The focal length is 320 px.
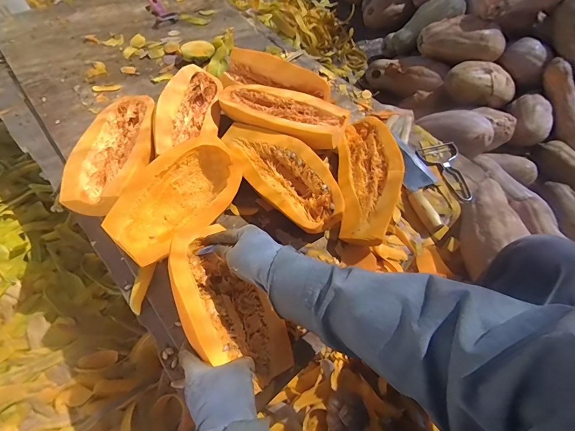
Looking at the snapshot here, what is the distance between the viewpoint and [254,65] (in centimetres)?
70.9

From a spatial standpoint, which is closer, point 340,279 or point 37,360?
point 340,279

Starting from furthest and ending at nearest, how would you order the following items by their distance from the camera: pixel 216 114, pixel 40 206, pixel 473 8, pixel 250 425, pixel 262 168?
pixel 473 8 > pixel 40 206 > pixel 216 114 > pixel 262 168 > pixel 250 425

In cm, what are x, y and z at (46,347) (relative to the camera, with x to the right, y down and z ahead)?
(-49.1, 26.9, 65.8)

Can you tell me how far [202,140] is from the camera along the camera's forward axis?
22.29 inches

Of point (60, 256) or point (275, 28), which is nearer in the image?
point (60, 256)

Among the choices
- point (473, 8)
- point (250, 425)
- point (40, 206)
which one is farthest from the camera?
point (473, 8)

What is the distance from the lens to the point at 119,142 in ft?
2.02

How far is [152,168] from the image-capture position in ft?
1.76

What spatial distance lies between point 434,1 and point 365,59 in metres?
0.29

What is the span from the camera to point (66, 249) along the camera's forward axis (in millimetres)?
739

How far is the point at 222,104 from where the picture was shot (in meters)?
0.65

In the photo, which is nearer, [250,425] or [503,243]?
[250,425]

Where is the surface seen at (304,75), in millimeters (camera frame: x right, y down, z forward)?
(37, -299, 696)

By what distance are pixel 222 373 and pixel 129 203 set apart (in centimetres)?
30.6

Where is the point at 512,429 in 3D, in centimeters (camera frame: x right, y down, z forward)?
(17.3, 16.4, 24.8)

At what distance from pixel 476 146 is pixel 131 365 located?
0.92 m

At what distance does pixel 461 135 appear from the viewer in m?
0.79

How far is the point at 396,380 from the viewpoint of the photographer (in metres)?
0.31

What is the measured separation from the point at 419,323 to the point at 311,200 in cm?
29.8

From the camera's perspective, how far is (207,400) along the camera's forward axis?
330mm

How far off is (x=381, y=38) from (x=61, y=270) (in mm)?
1320

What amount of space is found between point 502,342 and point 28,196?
926 millimetres
